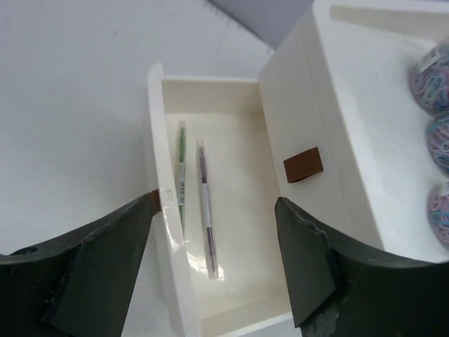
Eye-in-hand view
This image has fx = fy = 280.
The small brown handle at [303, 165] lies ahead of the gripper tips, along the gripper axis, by 7 cm.
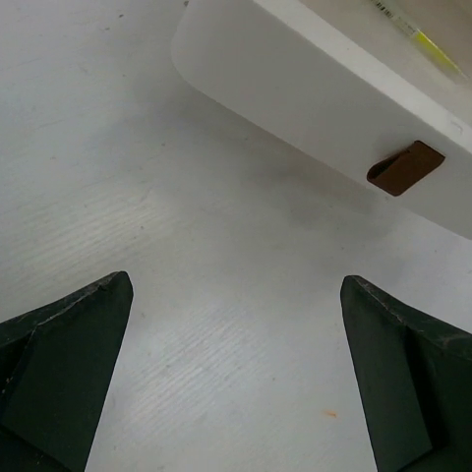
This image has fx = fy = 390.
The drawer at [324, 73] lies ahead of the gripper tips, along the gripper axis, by 8 cm.
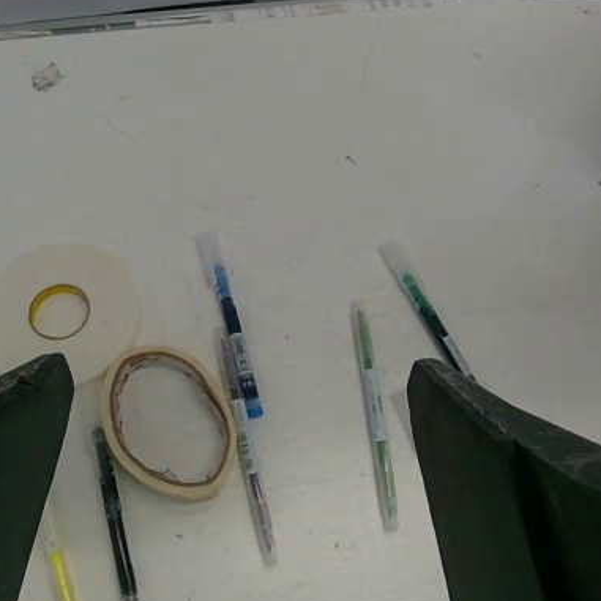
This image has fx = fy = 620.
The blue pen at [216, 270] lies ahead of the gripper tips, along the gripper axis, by 22 cm.
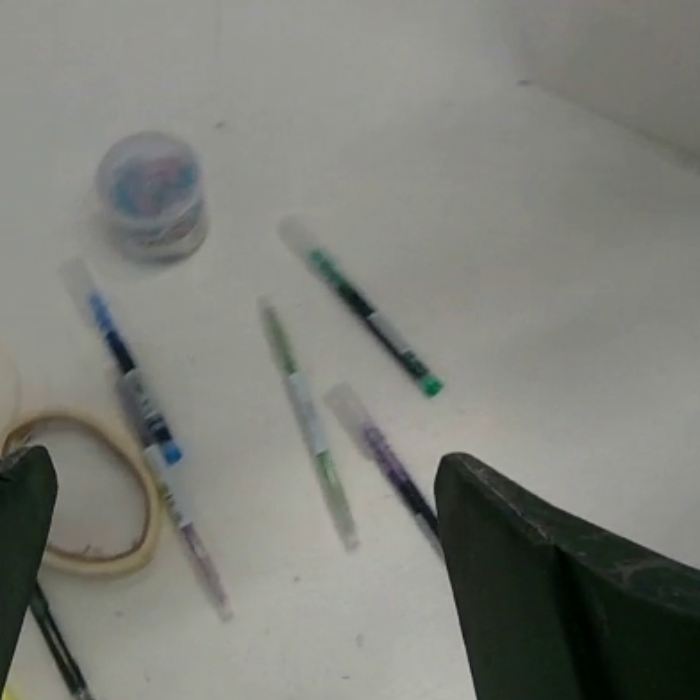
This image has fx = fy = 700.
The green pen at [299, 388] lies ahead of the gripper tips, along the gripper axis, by 17 cm.
